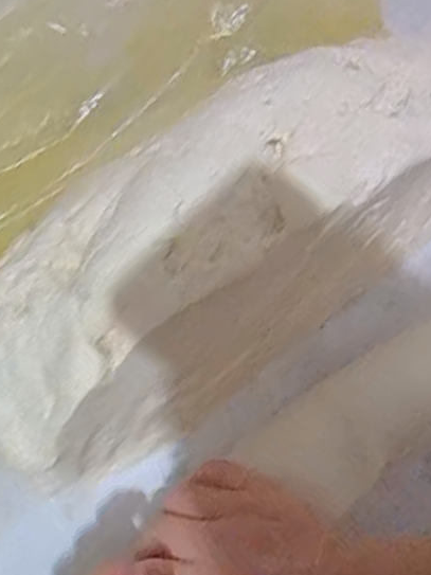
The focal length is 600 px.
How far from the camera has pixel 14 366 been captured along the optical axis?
32.7 cm

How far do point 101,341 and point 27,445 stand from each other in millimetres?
74

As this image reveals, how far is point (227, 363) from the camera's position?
0.381m

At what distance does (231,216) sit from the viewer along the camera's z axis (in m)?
0.341

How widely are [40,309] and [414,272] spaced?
0.293m

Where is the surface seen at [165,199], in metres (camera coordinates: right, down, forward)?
(-0.028, -0.049, 0.342)

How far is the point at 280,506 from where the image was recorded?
32.6cm

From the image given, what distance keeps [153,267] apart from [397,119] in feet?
0.652

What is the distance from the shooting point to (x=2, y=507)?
37.9 cm

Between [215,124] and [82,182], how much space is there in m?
0.094

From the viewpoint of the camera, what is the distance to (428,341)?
0.382 metres

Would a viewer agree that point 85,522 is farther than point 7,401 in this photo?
Yes

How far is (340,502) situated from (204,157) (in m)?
0.215

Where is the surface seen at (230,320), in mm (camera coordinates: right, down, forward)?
(9, 19, 353)

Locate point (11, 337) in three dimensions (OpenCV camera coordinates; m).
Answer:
(-0.112, 0.027, 0.329)

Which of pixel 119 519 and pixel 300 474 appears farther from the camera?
pixel 119 519

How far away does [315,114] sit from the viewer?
1.270 ft

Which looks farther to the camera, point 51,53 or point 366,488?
point 51,53

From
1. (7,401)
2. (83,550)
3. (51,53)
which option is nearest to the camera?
(7,401)

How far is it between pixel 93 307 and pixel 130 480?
13.4 cm

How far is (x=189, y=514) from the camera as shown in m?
0.319

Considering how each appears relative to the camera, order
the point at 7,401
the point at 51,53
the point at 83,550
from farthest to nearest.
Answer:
the point at 51,53 → the point at 83,550 → the point at 7,401

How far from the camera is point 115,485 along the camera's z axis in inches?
15.20
